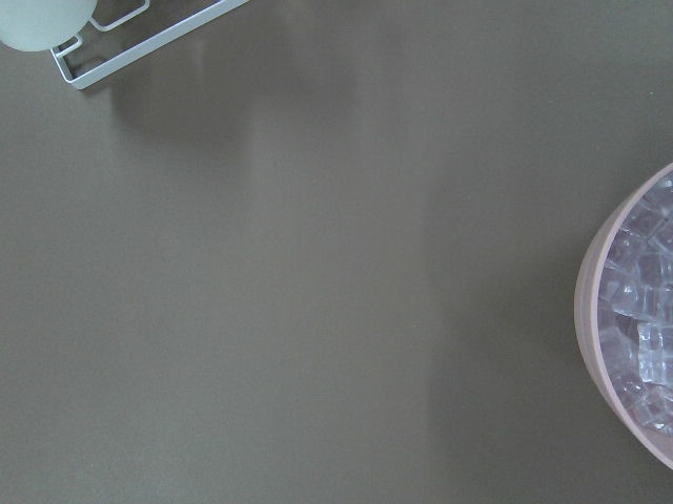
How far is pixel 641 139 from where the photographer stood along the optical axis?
363 mm

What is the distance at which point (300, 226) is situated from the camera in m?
0.374

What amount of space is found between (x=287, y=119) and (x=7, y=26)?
18.3 centimetres

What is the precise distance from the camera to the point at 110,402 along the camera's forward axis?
0.376 meters

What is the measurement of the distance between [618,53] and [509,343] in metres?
0.234

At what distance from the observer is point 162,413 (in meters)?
0.373

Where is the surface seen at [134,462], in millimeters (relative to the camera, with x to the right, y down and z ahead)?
(-155, 159, 373)

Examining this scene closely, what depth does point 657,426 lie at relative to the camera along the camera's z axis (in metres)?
0.308

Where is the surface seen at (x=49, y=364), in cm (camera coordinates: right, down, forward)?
(-22.3, 8.6, 38.0)

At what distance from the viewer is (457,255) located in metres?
0.367

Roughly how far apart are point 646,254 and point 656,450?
0.116m

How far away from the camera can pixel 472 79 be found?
37.2 cm

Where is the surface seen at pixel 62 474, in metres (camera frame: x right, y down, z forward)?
(-0.212, 0.169, 0.375)

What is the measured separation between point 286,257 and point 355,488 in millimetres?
180

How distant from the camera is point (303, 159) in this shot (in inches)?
14.82

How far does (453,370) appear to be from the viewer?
1.192ft

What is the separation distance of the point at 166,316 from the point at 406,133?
23.1cm

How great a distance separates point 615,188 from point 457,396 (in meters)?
0.194
